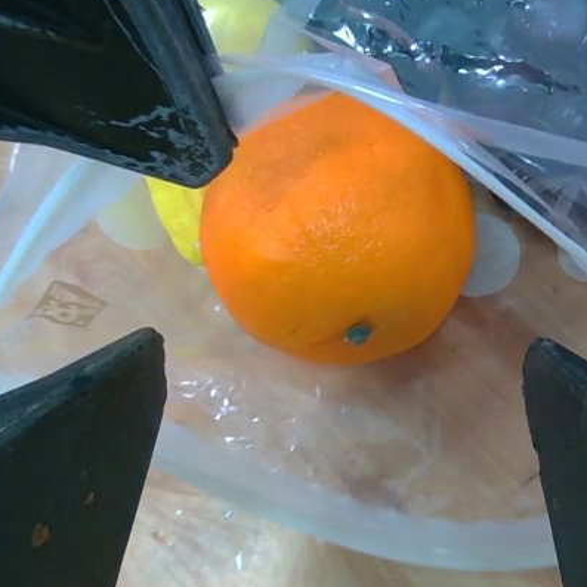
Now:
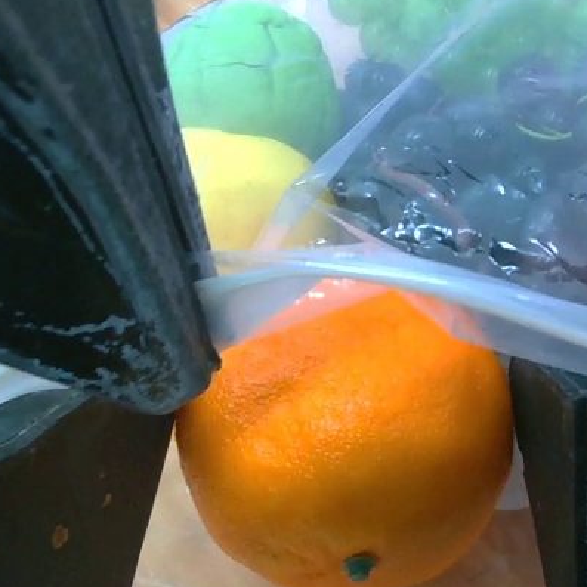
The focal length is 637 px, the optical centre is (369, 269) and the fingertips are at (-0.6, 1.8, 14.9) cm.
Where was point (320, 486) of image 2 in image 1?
[323, 272]
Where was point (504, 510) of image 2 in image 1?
[474, 297]
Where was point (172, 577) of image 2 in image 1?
[206, 370]
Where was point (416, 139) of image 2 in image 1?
out of view
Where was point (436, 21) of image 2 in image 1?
out of view
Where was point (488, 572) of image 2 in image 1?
[465, 345]
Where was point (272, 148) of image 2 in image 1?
out of view
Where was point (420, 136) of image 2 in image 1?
out of view
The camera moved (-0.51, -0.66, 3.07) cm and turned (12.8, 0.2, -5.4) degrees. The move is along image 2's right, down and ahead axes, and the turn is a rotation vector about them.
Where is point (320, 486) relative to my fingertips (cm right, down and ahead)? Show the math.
In image 1: (323, 272)
Lens distortion: small
Without the rotation = (323, 272) rotated by (-12.8, -0.2, 5.4) degrees = (313, 412)
Parallax in y = 412 − 486 = -74 px
Pixels from centre = 412 − 269 = 143 px
Depth = (focal length × move down − pixels from centre × move ahead) ÷ parallax = (637 × (-0.66) − 143 × 3.07) ÷ (-74) = (-420.42 − 439.01) ÷ (-74) = -859.43 ÷ (-74) = 11.6 cm
Right of the camera = (x − centre x) × depth ÷ focal length = (320 − 369) × 11.6 ÷ 637 = -0.9 cm
Down from the camera = (y − centre y) × depth ÷ focal length = (486 − 269) × 11.6 ÷ 637 = 4.0 cm
From the fingertips = (right, down, depth) − fingertips = (-0.9, 4.0, 11.6) − (-0.6, 1.8, 14.9) = (-0.3, 2.2, -3.3) cm
Would closing now pinch that exact spot? maybe
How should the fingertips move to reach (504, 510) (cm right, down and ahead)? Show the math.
In image 1: (474, 297)
Lens distortion: small
Without the rotation = (474, 297) rotated by (-12.8, -0.2, 5.4) degrees = (466, 453)
Parallax in y = 453 − 510 = -57 px
Pixels from centre = 453 − 269 = 184 px
Depth = (focal length × move down − pixels from centre × move ahead) ÷ parallax = (637 × (-0.66) − 184 × 3.07) ÷ (-57) = (-420.42 − 564.88) ÷ (-57) = -985.3 ÷ (-57) = 17.3 cm
Right of the camera = (x − centre x) × depth ÷ focal length = (504 − 369) × 17.3 ÷ 637 = 3.7 cm
Down from the camera = (y − centre y) × depth ÷ focal length = (510 − 269) × 17.3 ÷ 637 = 6.5 cm
From the fingertips = (right, down, depth) − fingertips = (3.7, 6.5, 17.3) − (-0.6, 1.8, 14.9) = (4.3, 4.7, 2.4) cm
Would closing now pinch that exact spot? no
